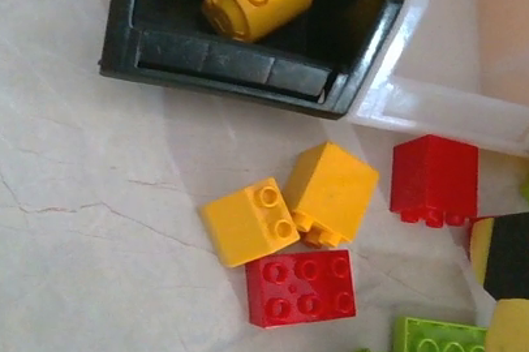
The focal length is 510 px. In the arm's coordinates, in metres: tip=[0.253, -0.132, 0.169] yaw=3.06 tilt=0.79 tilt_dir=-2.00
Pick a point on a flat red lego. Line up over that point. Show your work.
Flat red lego: at (301, 287)
Spot straight below the gripper: (118, 302)
Error right in the picture: about 0.082 m
Error up in the picture: about 0.006 m
Picture right, in the arm's axes = (cos(yaw), sin(yaw)) = (cos(3.06), sin(3.06)) = (-0.997, 0.082)
Picture up, in the arm's axes = (-sin(yaw), cos(yaw)) = (-0.082, -0.997)
Move = error right * picture right + error up * picture up = 0.082 * (-0.997, 0.082) + 0.006 * (-0.082, -0.997) = (-0.082, 0.001) m
Target = tip + move = (0.253, -0.132) + (-0.082, 0.001) = (0.171, -0.131) m
Length of the move = sqrt((-0.082)^2 + 0.001^2) = 0.082 m
Already lined up (within 0.02 m)? 0.082 >= 0.02, so no
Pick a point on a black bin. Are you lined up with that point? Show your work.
Black bin: at (207, 63)
Spot straight below the gripper: (118, 302)
Error right in the picture: about 0.029 m
Error up in the picture: about 0.104 m
Picture right, in the arm's axes = (cos(yaw), sin(yaw)) = (cos(3.06), sin(3.06)) = (-0.997, 0.082)
Picture up, in the arm's axes = (-sin(yaw), cos(yaw)) = (-0.082, -0.997)
Move = error right * picture right + error up * picture up = 0.029 * (-0.997, 0.082) + 0.104 * (-0.082, -0.997) = (-0.037, -0.101) m
Target = tip + move = (0.253, -0.132) + (-0.037, -0.101) = (0.216, -0.233) m
Length of the move = sqrt((-0.037)^2 + (-0.101)^2) = 0.108 m
Lined up (within 0.02 m)? 0.108 >= 0.02, so no
